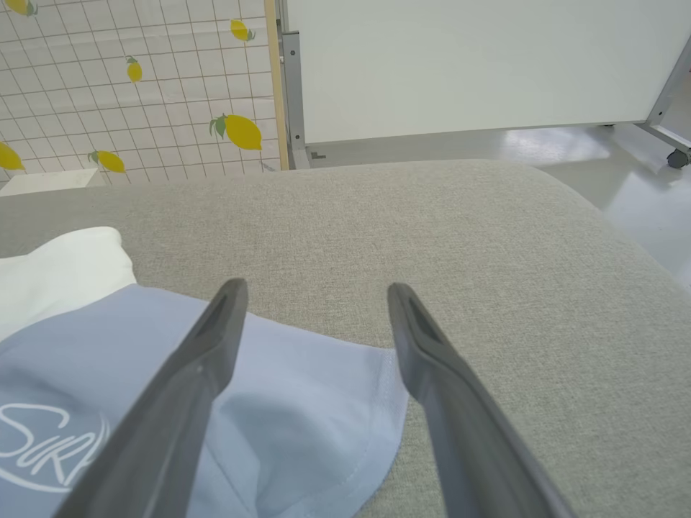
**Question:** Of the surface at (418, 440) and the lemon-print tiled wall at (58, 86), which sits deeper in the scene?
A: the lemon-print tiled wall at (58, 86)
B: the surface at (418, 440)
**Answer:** A

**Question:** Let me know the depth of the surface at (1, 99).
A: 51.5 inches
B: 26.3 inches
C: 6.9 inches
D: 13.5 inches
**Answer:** B

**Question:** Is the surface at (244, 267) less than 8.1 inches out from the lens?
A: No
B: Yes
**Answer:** A

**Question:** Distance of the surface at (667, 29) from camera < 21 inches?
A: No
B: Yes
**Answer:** A

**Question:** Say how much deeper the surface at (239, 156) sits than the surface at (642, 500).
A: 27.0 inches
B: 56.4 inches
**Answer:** A

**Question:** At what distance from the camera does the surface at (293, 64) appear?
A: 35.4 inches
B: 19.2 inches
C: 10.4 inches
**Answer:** A

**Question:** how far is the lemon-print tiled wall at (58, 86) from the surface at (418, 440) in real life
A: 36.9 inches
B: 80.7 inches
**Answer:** A

